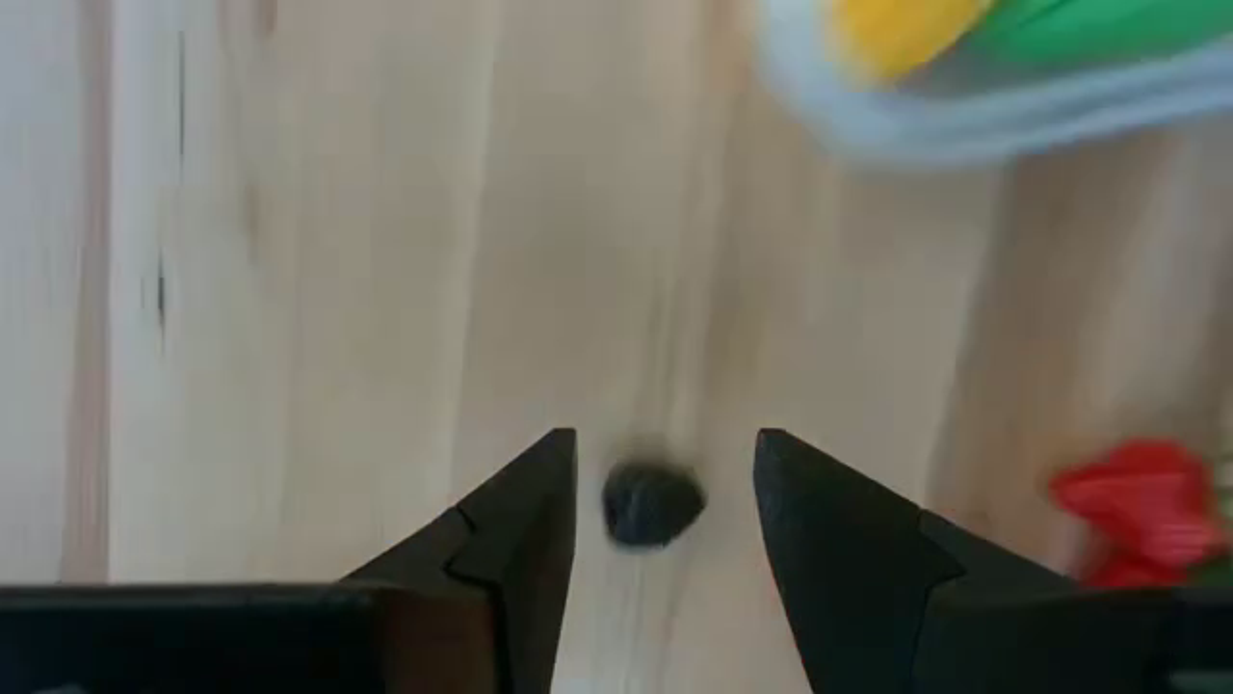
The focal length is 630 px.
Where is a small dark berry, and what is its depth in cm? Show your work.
Pixel: (655, 506)
Opposite edges: (601, 505), (705, 497)
Size in pixels = √((705 − 601)² + (505 − 497)²) = 104 px
Actual size ≈ 2.9 cm
Depth = focal length × actual size ÷ size in pixels = 630 × 2.9 ÷ 104 = 17.6 cm
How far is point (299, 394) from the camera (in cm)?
16.3
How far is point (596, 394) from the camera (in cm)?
16.9
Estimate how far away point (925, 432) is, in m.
0.177
